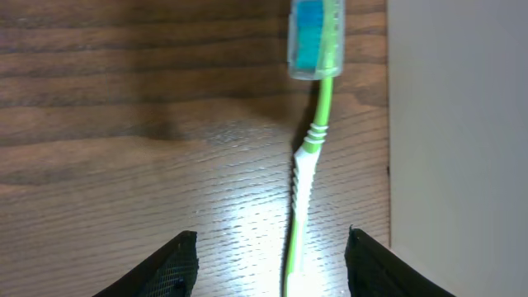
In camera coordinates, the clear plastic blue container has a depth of 11.5 cm.
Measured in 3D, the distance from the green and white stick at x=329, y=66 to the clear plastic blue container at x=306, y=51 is 1.2 cm.
